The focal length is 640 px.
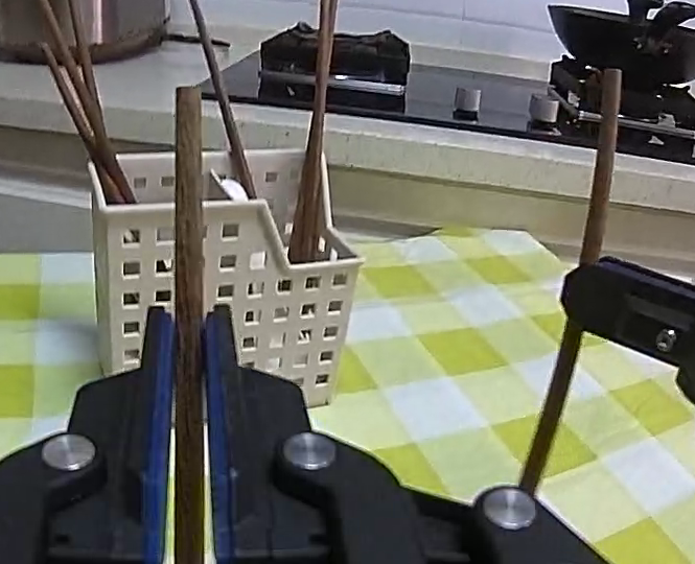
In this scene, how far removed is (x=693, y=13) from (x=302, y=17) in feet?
2.634

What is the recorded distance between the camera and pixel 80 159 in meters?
0.741

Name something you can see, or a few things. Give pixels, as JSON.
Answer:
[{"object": "cream perforated plastic basket", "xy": [246, 308]}]

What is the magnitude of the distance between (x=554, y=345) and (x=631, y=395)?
8.3 centimetres

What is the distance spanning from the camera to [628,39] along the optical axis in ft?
2.620

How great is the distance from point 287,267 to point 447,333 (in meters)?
0.215

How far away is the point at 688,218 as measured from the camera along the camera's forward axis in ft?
2.314

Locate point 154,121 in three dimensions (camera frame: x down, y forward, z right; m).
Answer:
(-0.180, 0.688, -0.216)

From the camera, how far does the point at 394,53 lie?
878 millimetres

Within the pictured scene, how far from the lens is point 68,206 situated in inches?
30.47

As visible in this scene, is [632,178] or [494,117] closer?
[632,178]

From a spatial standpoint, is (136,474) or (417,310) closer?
(136,474)

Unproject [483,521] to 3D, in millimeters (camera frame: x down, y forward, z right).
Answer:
(30, 76, 18)

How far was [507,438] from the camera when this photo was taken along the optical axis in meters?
0.413

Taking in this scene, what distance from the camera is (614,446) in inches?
16.18

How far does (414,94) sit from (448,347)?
0.481 metres

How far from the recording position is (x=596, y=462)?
1.301ft

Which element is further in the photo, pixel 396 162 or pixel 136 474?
pixel 396 162
